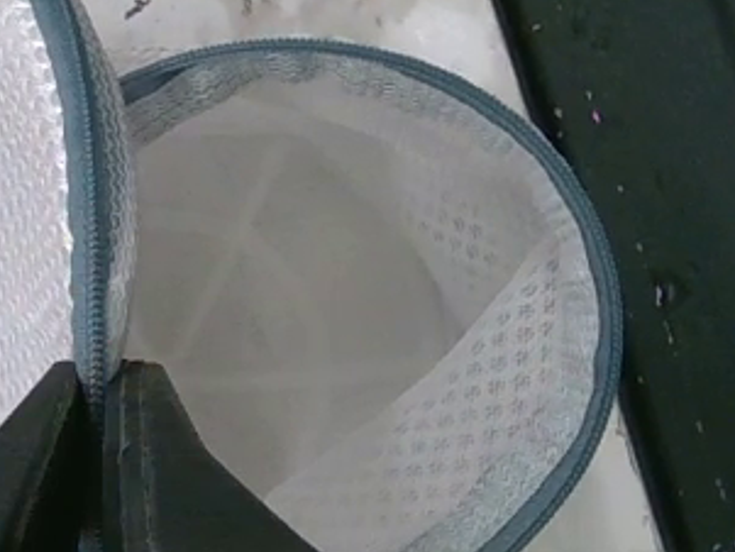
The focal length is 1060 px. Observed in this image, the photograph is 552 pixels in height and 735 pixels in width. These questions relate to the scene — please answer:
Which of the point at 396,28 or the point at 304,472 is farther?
the point at 396,28

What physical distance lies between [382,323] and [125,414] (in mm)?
109

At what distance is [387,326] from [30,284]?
0.287 feet

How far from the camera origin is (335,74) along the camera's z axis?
7.73 inches

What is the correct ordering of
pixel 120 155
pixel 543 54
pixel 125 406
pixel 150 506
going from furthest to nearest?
1. pixel 543 54
2. pixel 120 155
3. pixel 125 406
4. pixel 150 506

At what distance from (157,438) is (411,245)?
120 mm

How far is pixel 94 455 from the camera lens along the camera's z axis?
0.106 meters

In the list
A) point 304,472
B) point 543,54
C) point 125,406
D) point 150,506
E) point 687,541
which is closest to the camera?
point 150,506

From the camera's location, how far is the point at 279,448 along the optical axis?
20.6 cm

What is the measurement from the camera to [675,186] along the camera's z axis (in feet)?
0.830

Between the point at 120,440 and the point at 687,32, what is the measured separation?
0.627ft

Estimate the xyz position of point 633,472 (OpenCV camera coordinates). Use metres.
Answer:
(0.056, 0.043, 0.247)

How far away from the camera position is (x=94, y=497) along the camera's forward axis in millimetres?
101

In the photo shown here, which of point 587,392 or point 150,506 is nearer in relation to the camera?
point 150,506

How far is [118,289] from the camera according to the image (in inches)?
5.78

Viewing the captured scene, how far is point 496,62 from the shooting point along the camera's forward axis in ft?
0.881

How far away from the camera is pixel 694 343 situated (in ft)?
0.813

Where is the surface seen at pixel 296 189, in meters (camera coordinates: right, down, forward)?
(-0.014, -0.016, 0.201)

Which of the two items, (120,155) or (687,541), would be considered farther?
(687,541)

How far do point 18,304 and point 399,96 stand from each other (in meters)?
0.087

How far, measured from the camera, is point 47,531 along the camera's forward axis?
83 millimetres

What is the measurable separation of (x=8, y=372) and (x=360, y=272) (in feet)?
0.267

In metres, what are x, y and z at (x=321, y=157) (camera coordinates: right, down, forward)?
(-0.010, -0.022, 0.202)
